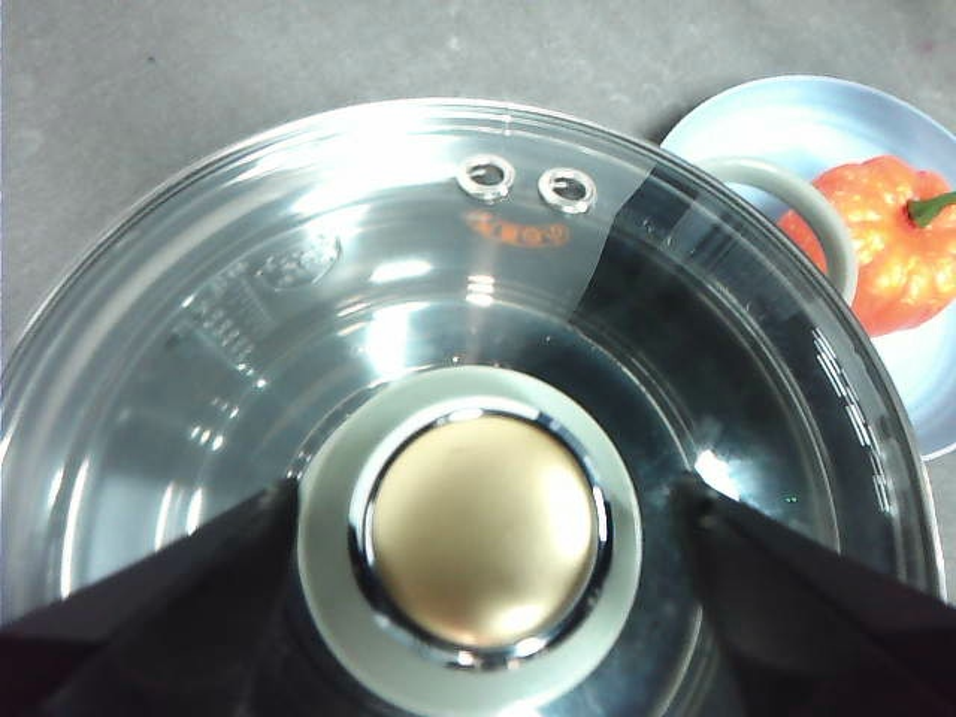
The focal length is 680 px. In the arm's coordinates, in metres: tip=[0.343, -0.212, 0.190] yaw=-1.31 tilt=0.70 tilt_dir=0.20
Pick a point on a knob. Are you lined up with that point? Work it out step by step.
Knob: at (487, 535)
Spot straight below the gripper: (488, 496)
Gap right in the picture ≈ -0.001 m
Gap up in the picture ≈ -0.008 m
Picture right, in the arm's axes = (cos(yaw), sin(yaw)) = (cos(-1.31), sin(-1.31)) = (0.258, -0.966)
Picture up, in the arm's axes = (-sin(yaw), cos(yaw)) = (0.966, 0.258)
Move = gap right × picture right + gap up × picture up = -0.001 × (0.258, -0.966) + (-0.008) × (0.966, 0.258) = (-0.008, -0.001) m
Target = tip + move = (0.343, -0.212) + (-0.008, -0.001) = (0.335, -0.213) m
Length of the move = √((-0.008)² + (-0.001)²) = 0.008 m
Lined up (within 0.02 m)? 0.008 < 0.02, so yes
